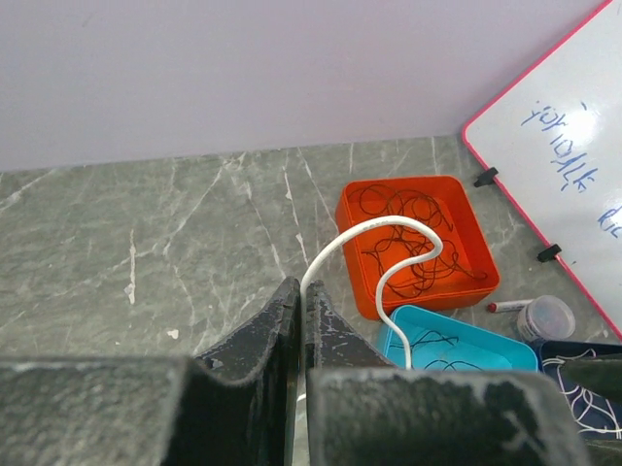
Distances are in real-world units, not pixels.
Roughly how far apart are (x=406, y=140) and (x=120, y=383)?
0.728 meters

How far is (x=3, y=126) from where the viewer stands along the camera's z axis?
0.532 m

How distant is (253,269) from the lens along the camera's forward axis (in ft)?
1.845

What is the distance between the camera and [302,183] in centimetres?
64.4

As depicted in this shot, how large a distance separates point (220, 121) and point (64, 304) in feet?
1.017

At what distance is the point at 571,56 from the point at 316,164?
40.7cm

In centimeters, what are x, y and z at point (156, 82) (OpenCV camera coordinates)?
(-19.2, -18.8, 52.7)

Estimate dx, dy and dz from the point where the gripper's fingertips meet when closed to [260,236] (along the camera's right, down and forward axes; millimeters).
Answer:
(-68, -13, 440)

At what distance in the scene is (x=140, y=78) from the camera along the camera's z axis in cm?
51.7

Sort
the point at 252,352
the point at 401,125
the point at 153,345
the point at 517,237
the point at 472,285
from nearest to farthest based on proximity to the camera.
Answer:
the point at 252,352 → the point at 153,345 → the point at 472,285 → the point at 517,237 → the point at 401,125

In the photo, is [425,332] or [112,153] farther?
[112,153]

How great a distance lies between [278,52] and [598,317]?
58.3 centimetres

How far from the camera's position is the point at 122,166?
2.020 feet

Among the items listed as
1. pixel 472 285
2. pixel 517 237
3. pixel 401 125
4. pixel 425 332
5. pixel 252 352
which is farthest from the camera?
pixel 401 125

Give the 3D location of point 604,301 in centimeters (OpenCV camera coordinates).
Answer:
(40.8, 9.5, 56.4)

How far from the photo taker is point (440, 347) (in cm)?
54.0

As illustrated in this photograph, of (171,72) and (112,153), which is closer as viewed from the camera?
(171,72)

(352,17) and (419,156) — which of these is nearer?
(352,17)

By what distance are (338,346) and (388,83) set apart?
591 millimetres

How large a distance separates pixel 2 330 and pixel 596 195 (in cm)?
77.7

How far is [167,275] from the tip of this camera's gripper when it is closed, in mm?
435

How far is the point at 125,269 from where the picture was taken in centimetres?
53.9

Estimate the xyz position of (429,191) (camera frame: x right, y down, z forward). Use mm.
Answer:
(181, -63, 636)

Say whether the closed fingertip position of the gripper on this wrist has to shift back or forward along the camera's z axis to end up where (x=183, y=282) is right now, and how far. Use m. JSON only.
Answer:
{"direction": "forward", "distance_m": 0.391}

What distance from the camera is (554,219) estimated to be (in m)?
0.607

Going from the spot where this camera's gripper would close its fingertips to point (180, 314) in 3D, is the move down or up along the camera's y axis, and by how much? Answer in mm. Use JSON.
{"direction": "down", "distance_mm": 82}

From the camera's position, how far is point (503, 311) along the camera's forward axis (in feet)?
1.883
